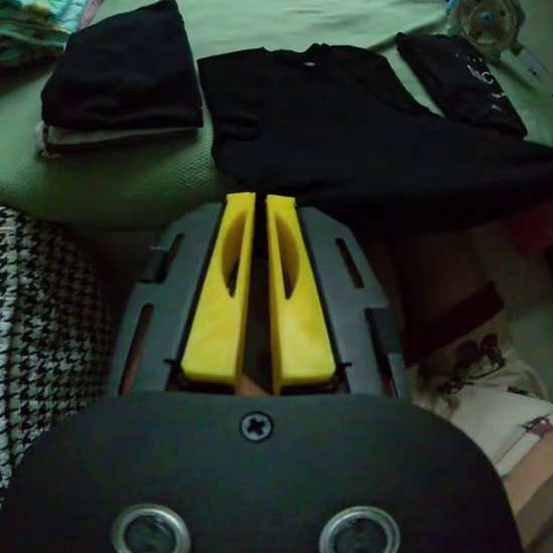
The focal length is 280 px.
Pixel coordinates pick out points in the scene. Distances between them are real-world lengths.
point (57, 45) to point (38, 173) straight line: 24.4 inches
viewer distance to point (38, 173): 22.9 inches
farther from viewpoint point (47, 402) vs point (393, 23): Point (393, 23)
depth of point (215, 157): 27.0 inches
point (57, 45) distance from lens: 24.9 inches
